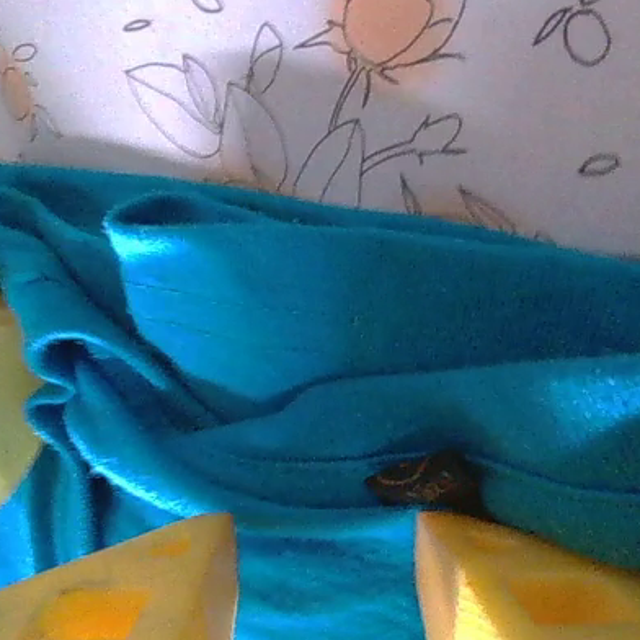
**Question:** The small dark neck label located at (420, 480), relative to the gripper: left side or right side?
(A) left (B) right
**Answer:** B

